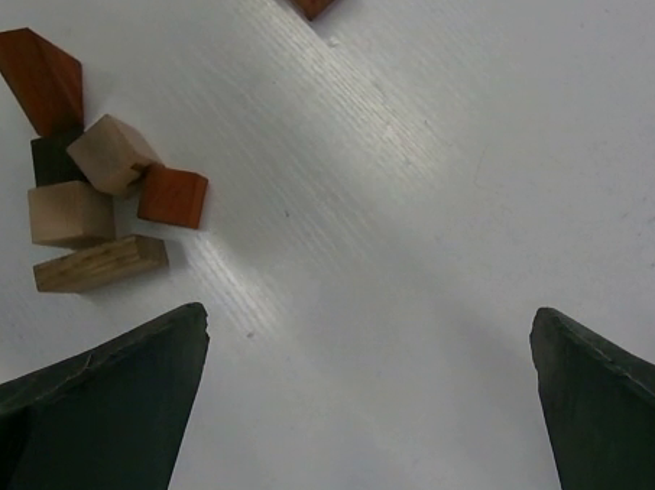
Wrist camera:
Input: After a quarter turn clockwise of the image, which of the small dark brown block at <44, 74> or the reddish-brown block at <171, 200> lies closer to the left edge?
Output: the reddish-brown block
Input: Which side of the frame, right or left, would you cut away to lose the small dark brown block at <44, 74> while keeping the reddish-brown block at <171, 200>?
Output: left
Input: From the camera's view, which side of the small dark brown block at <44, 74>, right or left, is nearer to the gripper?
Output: right
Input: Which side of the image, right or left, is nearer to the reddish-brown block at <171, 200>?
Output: left
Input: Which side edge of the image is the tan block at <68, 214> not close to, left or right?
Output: right
